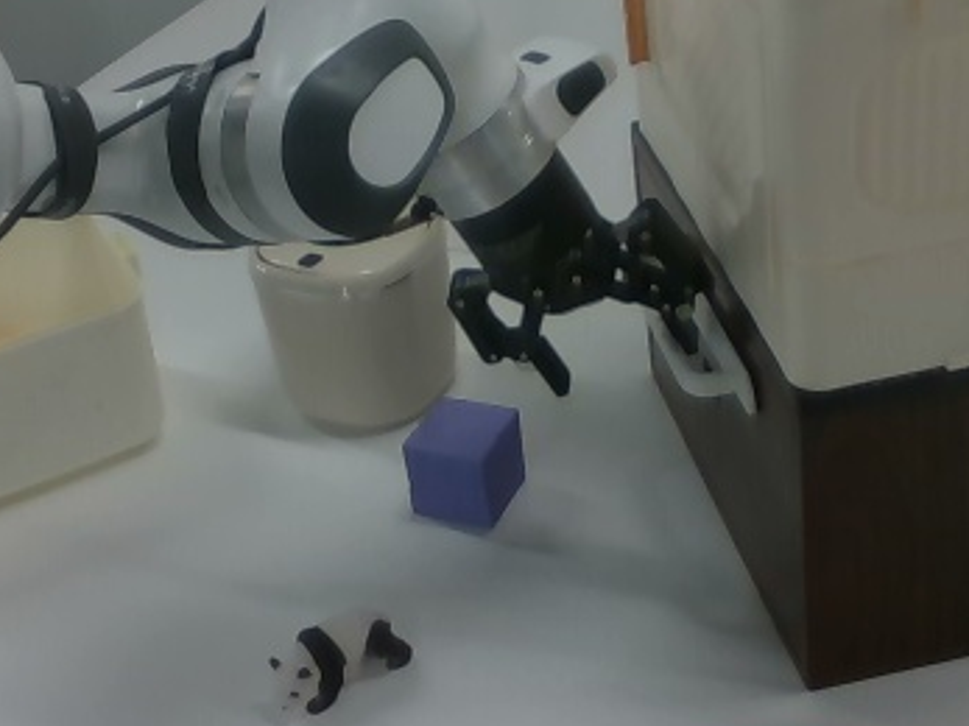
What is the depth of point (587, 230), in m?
0.959
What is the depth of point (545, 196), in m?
0.934
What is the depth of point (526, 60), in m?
0.942
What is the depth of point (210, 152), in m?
0.837
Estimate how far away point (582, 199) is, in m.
0.959
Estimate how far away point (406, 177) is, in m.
0.830
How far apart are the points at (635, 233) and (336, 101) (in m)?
0.233
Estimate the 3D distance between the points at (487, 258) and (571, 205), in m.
0.056
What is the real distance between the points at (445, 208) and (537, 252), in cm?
6.0
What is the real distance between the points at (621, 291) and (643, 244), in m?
0.035
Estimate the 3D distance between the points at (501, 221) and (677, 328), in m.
0.141
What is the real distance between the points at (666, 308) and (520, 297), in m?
0.086
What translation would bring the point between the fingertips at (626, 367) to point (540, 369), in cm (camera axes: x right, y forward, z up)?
-5.4, -0.4, -0.2
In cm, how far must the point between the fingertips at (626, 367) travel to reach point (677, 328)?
5.5
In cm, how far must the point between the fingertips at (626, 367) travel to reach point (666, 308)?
6.7
